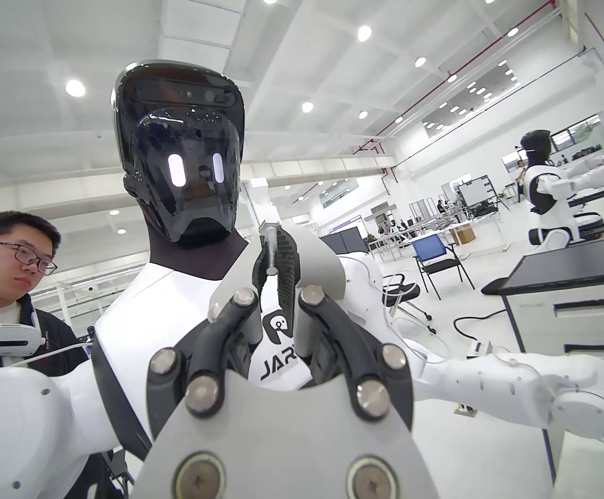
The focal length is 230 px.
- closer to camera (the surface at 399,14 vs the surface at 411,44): The surface at 399,14.
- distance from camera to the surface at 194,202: 0.29 m.
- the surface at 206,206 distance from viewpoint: 0.30 m.
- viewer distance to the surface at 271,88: 4.33 m.
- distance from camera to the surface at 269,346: 0.21 m.
